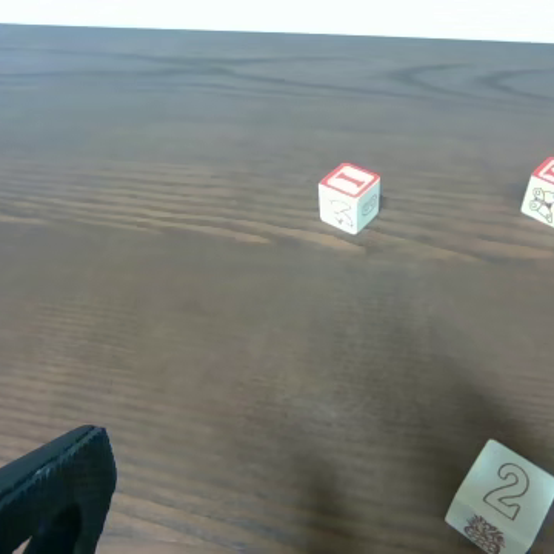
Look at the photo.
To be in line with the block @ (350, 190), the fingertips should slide 0.8 cm to the right.
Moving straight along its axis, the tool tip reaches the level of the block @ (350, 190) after 23.6 cm.
